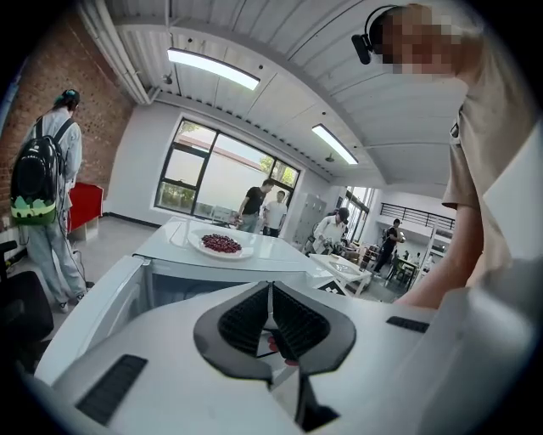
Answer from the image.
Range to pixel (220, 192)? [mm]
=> ~3127mm
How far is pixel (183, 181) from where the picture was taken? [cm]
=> ~264.5cm
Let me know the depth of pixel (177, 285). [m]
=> ~0.317m
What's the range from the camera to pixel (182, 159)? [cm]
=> ~251.2cm
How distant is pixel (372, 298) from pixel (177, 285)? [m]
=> ~3.536m
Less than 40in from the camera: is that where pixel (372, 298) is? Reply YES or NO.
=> NO
